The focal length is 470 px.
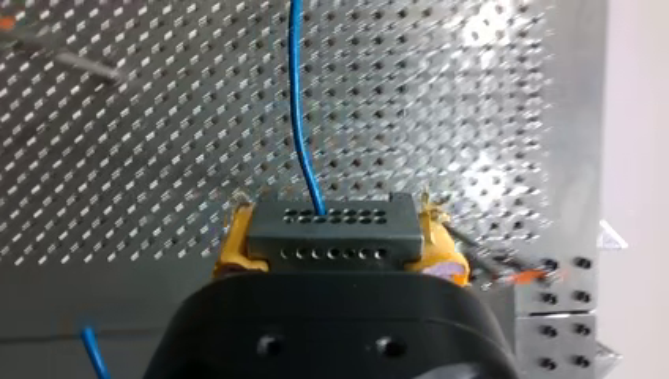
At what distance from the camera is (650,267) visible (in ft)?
1.474

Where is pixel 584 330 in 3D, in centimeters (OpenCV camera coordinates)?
(22.5, 12.2, 42.4)

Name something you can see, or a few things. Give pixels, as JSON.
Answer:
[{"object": "small dark connector", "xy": [332, 229]}]

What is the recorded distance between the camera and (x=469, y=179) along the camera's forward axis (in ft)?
1.348

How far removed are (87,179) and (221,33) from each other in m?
0.170

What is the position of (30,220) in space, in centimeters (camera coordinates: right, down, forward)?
(-26.4, 2.2, 41.4)

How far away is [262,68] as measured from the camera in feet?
1.312

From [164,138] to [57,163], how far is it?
9.6 centimetres

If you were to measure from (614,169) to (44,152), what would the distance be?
50.7cm

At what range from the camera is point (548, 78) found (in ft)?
1.307

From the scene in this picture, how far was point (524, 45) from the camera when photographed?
15.52 inches

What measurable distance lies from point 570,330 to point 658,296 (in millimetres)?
108

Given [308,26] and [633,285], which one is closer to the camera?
[308,26]

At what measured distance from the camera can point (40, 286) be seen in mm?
420

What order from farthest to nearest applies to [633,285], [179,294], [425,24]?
1. [633,285]
2. [179,294]
3. [425,24]

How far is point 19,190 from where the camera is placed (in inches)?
16.17

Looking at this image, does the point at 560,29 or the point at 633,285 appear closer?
the point at 560,29

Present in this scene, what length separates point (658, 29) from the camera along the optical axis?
41.3 cm
